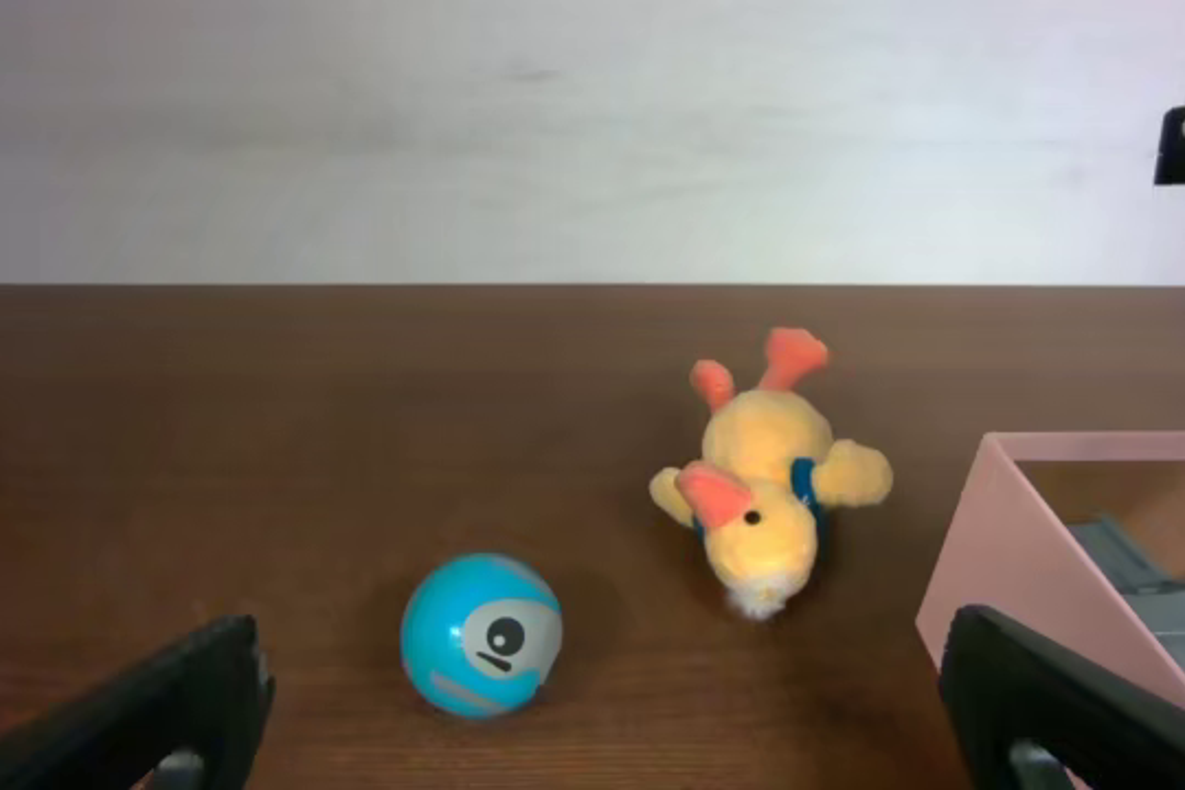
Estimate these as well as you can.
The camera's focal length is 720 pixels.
1. How wide is the round blue-and-grey toy where the fingers would close on it? Use centimetres. Roughly is fine.
About 6 centimeters
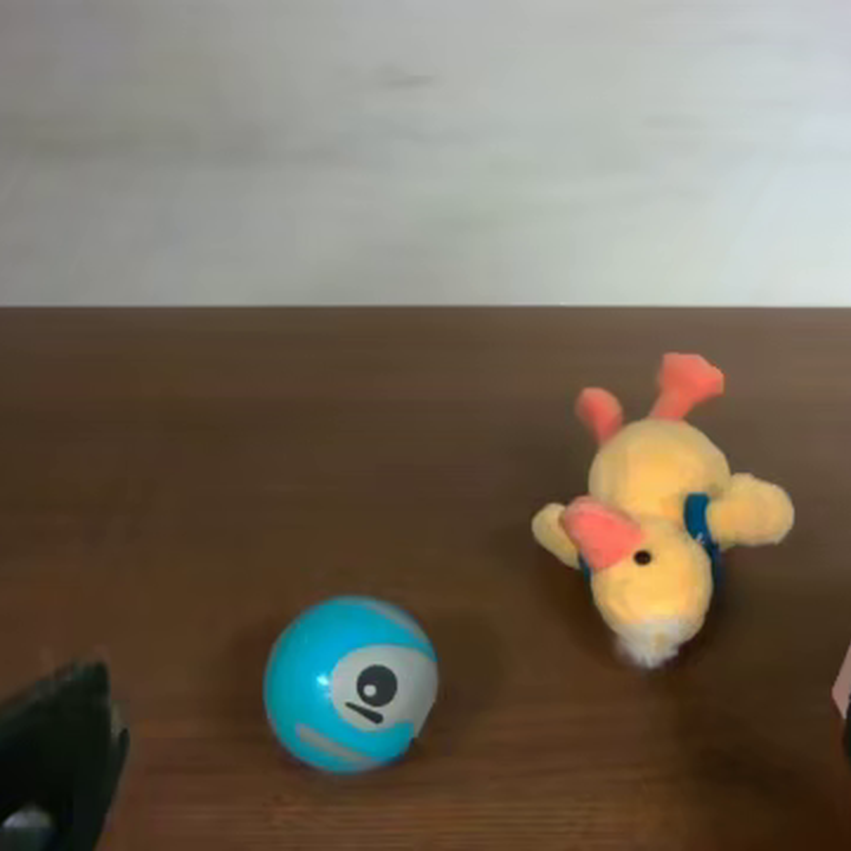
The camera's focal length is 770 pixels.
2. How wide is the blue ball where the fingers would close on it? Use centimetres. Roughly is fine.
About 5 centimeters
